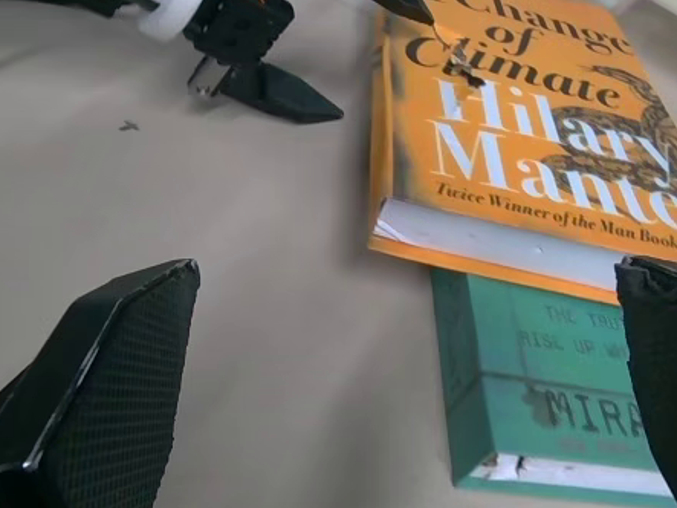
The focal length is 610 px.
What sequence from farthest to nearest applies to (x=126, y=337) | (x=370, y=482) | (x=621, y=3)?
1. (x=621, y=3)
2. (x=370, y=482)
3. (x=126, y=337)

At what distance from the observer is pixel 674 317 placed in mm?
79

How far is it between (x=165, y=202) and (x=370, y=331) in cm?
10.3

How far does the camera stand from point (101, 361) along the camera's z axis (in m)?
0.068

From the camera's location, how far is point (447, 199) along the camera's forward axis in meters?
0.225

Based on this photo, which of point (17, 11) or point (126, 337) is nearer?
point (126, 337)

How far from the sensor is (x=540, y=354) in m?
0.229

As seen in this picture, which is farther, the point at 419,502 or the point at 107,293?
the point at 419,502

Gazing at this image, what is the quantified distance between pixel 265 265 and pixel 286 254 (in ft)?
0.039

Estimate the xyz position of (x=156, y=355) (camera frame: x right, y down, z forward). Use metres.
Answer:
(-0.025, 0.014, 0.085)

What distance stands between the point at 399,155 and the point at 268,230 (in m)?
0.070

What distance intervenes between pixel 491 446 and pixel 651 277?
0.130 metres

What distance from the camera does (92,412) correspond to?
6.6 centimetres

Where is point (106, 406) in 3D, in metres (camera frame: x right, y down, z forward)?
(-0.026, 0.017, 0.069)

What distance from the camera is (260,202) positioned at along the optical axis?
0.276 metres

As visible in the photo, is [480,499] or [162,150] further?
[162,150]

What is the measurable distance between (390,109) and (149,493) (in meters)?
0.203

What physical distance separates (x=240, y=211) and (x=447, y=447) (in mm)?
130

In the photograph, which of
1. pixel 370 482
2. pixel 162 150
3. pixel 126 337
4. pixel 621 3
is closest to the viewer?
pixel 126 337

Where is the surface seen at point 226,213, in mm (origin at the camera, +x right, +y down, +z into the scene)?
(-49, -18, 266)

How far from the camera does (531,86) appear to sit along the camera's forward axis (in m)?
0.293

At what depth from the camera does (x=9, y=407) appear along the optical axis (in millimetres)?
62

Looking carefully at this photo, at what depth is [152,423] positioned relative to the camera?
0.269ft
